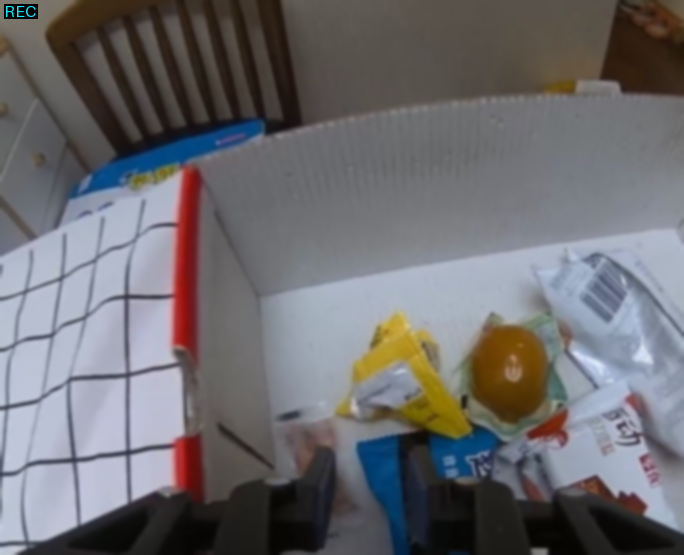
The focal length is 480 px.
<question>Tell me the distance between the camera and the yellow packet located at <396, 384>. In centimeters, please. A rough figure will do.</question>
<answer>20 centimetres</answer>
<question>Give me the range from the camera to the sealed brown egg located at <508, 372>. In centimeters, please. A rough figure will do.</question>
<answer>20 centimetres</answer>
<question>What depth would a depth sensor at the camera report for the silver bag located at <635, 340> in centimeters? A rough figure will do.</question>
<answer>20 centimetres</answer>
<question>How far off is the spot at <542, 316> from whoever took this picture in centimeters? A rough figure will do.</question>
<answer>22 centimetres</answer>
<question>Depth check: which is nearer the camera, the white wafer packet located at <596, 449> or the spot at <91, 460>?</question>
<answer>the white wafer packet located at <596, 449></answer>
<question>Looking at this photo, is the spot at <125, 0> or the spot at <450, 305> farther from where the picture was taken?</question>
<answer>the spot at <125, 0></answer>
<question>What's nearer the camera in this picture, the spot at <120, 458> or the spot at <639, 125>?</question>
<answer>the spot at <639, 125></answer>
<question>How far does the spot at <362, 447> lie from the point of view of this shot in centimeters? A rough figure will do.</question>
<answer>21 centimetres</answer>
